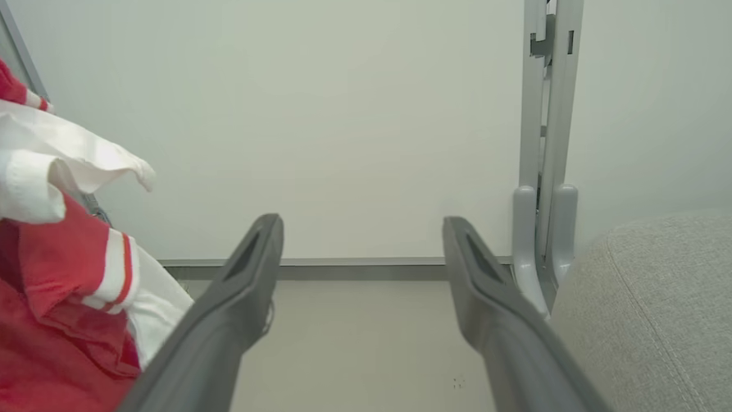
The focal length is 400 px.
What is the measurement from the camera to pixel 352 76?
0.701 metres

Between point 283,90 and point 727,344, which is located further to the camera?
point 283,90

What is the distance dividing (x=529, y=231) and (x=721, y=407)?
1.731 ft

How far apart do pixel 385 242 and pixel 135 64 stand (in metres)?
0.613

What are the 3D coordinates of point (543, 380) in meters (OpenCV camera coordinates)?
(0.029, 0.029, 0.068)

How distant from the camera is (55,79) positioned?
79.1cm

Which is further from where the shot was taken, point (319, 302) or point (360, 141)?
point (319, 302)

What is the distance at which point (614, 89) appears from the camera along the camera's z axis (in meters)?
0.645

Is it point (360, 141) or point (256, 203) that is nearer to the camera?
point (360, 141)

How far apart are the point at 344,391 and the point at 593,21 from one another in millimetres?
709

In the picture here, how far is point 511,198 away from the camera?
0.766 meters

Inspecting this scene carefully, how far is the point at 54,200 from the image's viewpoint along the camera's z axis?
151 mm

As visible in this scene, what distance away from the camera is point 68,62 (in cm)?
76.7

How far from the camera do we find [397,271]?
948mm

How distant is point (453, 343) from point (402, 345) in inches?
3.69

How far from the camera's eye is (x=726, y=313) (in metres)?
0.309

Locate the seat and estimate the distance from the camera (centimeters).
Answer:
(725, 326), 30.1 centimeters

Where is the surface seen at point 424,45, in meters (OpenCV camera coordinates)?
(0.096, -0.264, 0.660)
